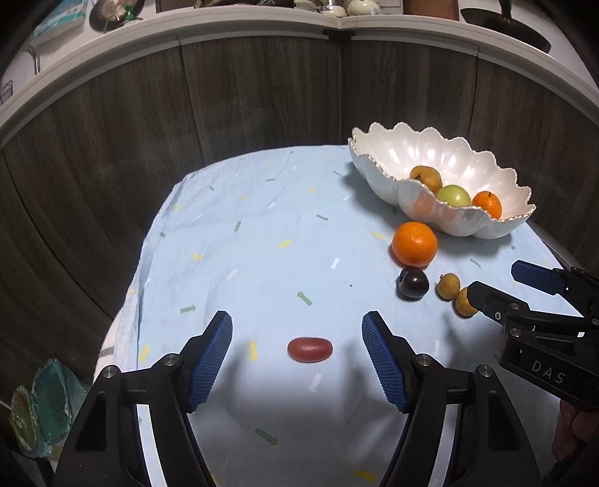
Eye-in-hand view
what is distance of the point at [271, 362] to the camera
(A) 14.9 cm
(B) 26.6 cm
A

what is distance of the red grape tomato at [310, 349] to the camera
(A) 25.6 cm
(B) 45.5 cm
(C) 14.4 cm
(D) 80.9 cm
C

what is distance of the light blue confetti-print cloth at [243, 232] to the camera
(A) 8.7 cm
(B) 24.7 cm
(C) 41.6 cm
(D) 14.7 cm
B

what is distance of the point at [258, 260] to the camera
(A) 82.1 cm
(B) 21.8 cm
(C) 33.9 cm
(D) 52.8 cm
B

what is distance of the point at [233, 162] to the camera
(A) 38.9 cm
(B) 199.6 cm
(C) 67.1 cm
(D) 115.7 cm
A

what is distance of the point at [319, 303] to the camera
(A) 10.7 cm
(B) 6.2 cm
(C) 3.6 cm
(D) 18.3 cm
D

